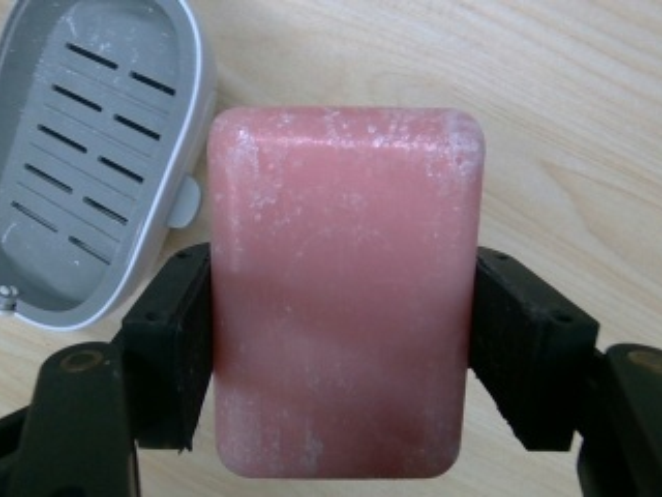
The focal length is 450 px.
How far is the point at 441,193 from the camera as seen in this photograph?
0.080 meters

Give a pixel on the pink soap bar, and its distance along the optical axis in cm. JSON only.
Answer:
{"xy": [344, 297], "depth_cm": 8.2}

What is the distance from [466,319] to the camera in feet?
0.290

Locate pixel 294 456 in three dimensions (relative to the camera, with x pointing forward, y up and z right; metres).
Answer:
(0.087, -0.041, -0.007)

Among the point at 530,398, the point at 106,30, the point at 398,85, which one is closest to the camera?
the point at 530,398

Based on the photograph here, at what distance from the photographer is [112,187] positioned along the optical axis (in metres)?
0.159

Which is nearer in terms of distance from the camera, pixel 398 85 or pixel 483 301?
pixel 483 301

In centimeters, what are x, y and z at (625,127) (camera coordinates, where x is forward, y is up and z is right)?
(20.1, 5.2, 12.6)

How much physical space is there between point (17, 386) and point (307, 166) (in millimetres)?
220

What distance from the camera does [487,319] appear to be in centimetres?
8.7

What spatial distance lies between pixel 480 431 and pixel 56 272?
0.666ft

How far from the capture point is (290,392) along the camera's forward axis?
0.279 ft

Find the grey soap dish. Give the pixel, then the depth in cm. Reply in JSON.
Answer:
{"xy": [73, 156], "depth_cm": 16.2}

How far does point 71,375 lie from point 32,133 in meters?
0.143

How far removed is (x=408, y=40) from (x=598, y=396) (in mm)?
165

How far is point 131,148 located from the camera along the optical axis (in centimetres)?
15.6

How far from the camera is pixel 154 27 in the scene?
0.151 metres

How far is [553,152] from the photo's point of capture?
202mm

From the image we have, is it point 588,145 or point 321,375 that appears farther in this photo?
point 588,145
